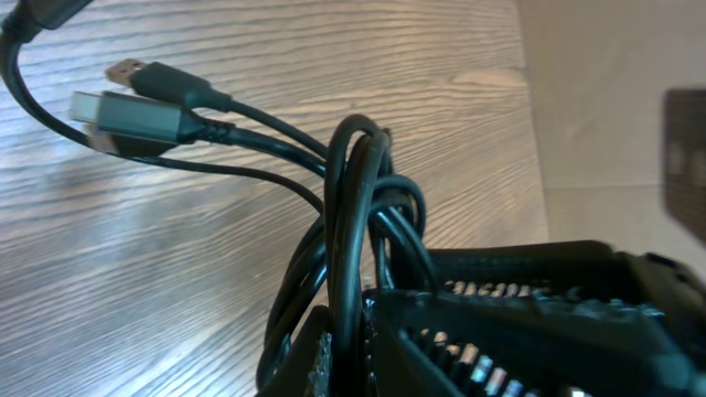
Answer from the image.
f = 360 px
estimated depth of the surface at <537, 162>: 28.2 inches
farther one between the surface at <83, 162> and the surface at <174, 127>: the surface at <83, 162>
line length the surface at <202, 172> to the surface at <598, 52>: 25.7 inches
